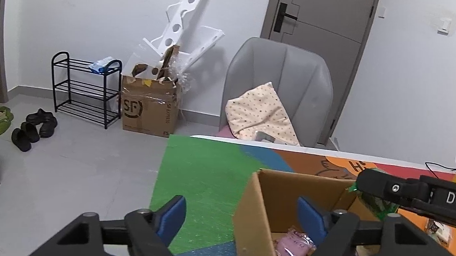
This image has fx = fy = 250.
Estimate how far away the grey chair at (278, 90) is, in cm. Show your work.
Real size ~ 46.6 cm
Endpoints: (225, 79), (332, 103)
Size in the image = sqrt((332 - 225)**2 + (103 - 79)**2) = 110 px
Depth = focal length * real size / size in the image = 250 * 46.6 / 110 = 105.9 cm
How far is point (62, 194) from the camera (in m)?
1.071
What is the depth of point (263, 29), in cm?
172.8
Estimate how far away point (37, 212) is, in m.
0.915
